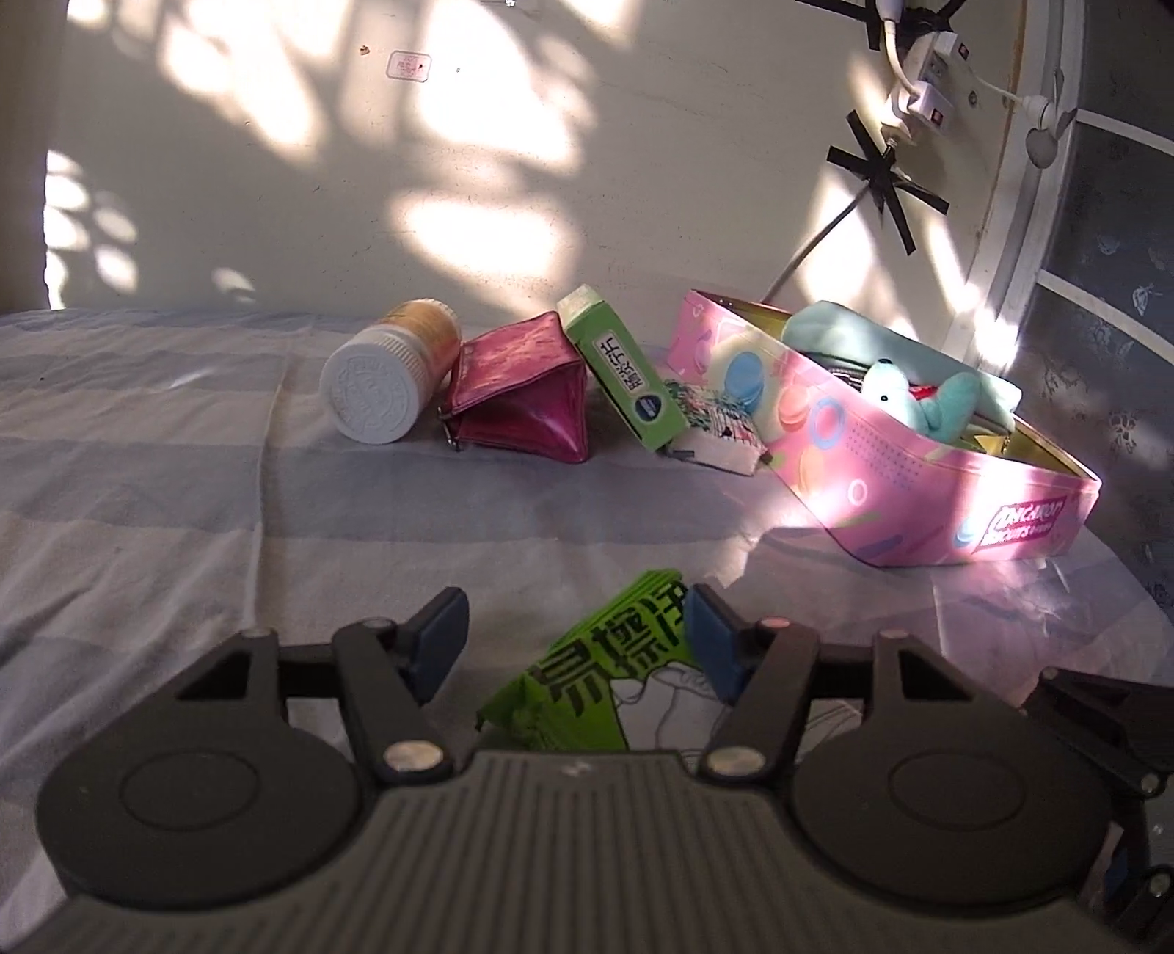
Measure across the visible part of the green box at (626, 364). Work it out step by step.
True span ≈ 2.6 cm
Endpoints: (600, 383), (643, 353)
Span in the image = √((643 - 600)² + (383 - 353)²) = 52 px
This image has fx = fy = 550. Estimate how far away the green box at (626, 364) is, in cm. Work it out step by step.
Depth = focal length × true span / span in the image = 550 × 2.6 / 52 = 27.5 cm
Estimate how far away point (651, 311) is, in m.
0.51
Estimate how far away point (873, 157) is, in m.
0.46
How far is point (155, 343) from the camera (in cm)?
29.0
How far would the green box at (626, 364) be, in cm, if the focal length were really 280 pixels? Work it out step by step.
Depth = focal length × true span / span in the image = 280 × 2.6 / 52 = 14.0 cm
